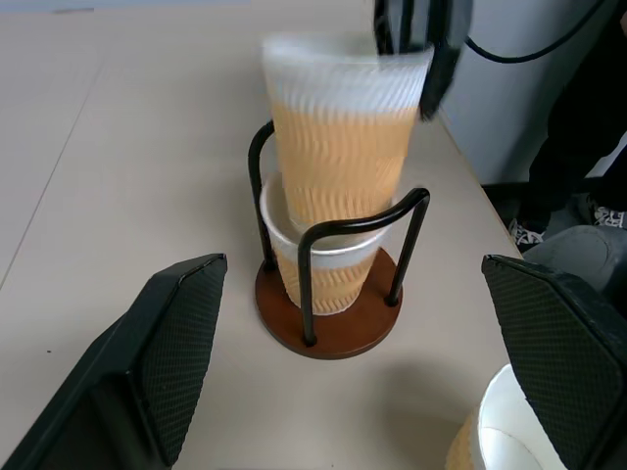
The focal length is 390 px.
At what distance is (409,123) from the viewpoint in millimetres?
159

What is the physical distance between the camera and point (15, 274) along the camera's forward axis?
0.937 ft

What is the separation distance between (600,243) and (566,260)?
0.040 meters

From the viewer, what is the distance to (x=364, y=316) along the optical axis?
0.854 ft

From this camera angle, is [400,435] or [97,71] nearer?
[400,435]

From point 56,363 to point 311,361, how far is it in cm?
16.5

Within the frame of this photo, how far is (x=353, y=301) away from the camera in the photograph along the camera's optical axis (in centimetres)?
26.0

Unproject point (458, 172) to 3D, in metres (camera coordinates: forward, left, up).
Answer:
(0.364, -0.136, 0.061)

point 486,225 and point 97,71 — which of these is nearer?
point 486,225

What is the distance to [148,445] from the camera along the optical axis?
0.212 feet

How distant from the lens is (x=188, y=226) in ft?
1.029

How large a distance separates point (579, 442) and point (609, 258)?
0.431 metres

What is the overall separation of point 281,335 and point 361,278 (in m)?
0.065

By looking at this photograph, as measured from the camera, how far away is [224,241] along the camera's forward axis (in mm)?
305

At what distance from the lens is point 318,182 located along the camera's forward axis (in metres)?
0.169

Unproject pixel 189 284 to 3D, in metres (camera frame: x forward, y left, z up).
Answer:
(0.079, 0.026, -0.010)

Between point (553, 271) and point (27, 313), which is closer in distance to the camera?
point (553, 271)

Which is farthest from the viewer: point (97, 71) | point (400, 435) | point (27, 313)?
point (97, 71)

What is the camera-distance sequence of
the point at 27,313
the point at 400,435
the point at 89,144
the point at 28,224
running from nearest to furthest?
the point at 400,435 → the point at 27,313 → the point at 28,224 → the point at 89,144

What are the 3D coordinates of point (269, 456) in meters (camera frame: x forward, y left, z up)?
(0.213, 0.025, -0.123)

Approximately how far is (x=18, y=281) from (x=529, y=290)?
0.334 meters

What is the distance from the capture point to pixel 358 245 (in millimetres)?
196

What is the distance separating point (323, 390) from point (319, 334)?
3.4 centimetres
